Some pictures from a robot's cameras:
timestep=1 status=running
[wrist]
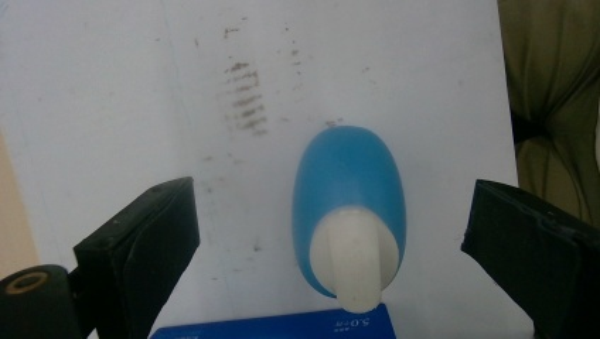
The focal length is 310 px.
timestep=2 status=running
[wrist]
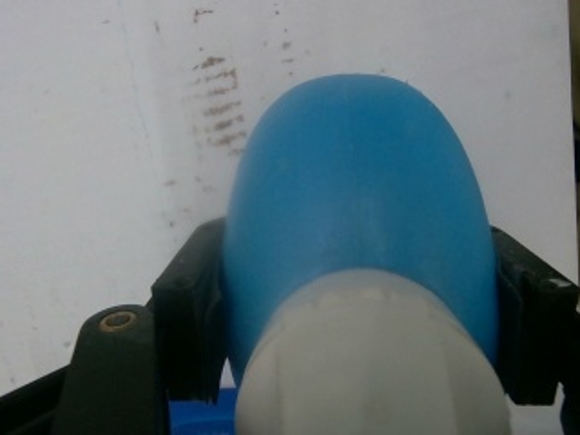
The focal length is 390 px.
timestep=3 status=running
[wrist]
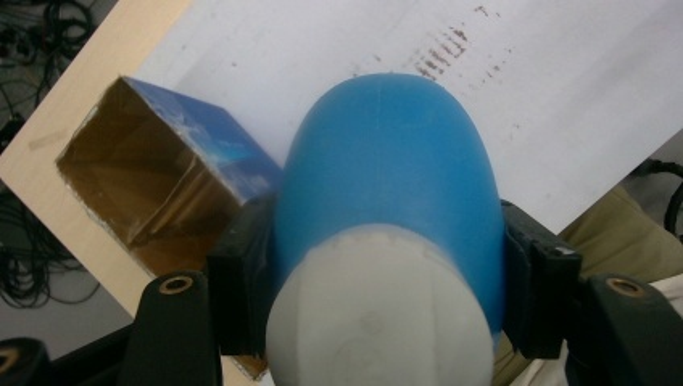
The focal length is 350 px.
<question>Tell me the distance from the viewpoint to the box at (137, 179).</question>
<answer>14.0 inches</answer>
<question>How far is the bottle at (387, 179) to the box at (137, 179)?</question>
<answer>14.0 inches</answer>
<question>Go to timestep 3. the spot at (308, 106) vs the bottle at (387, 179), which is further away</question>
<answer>the spot at (308, 106)</answer>
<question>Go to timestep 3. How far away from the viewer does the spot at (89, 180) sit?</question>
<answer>11.9 inches</answer>
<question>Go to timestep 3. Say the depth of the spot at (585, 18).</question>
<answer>14.6 inches</answer>
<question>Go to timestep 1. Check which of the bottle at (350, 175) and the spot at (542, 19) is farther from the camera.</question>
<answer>the spot at (542, 19)</answer>
